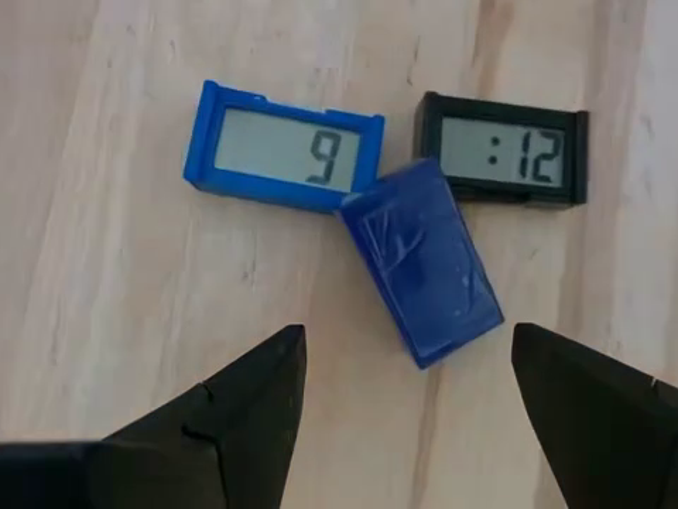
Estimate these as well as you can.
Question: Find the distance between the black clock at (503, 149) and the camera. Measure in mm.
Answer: about 171 mm

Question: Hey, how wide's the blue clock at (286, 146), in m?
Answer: about 0.034 m

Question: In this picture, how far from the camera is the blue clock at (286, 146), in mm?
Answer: about 158 mm

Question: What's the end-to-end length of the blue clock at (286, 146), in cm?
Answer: about 6.3 cm

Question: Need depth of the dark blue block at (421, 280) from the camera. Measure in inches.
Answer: about 6.0 in

